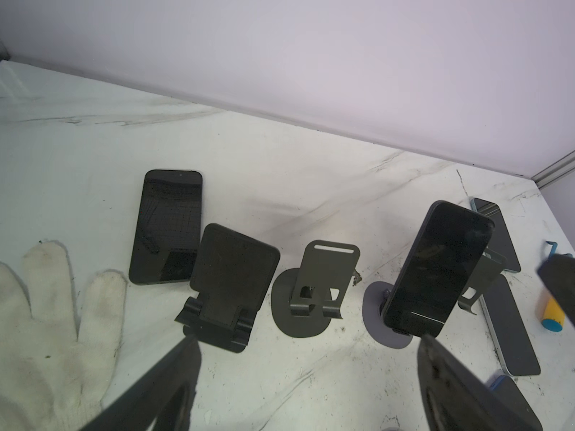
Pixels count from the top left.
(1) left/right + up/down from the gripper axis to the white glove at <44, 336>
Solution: In the gripper's own frame, pointing the fingers straight at the white glove at <44, 336> calls for a shift of 24.8 centimeters left and 10.8 centimeters down.
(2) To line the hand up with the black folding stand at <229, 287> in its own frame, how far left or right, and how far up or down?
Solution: To line the gripper up with the black folding stand at <229, 287> in its own frame, it should move 7.6 centimeters left and 7.0 centimeters down.
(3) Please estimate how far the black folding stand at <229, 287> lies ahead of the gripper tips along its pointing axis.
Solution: Only counting the approach direction, the black folding stand at <229, 287> is forward of the fingertip plane by 10.7 centimeters.
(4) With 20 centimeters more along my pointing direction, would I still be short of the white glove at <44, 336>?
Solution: No
